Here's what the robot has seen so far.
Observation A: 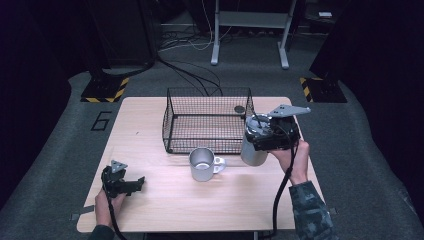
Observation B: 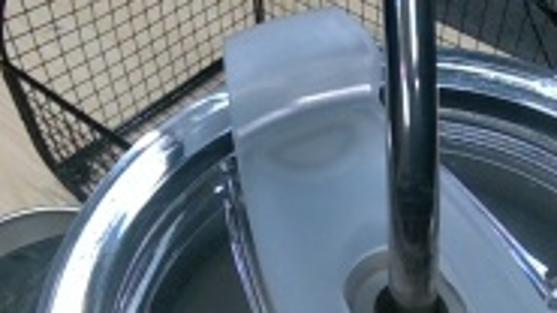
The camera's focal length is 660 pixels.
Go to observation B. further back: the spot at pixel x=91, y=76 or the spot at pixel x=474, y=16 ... spot at pixel x=474, y=16
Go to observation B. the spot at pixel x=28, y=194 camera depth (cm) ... 44.7
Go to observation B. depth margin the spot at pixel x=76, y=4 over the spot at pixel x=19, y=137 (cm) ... 11.2
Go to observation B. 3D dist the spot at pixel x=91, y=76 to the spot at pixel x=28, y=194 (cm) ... 11.7
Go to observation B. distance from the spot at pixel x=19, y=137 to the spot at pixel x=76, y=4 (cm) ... 16.2
